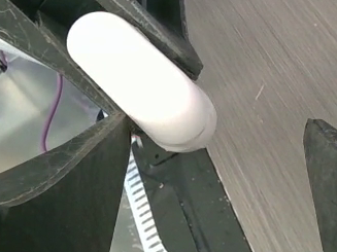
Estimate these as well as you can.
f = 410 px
Is the case at 139,83 less than 2 centimetres from where the fingers end? Yes or no?
no
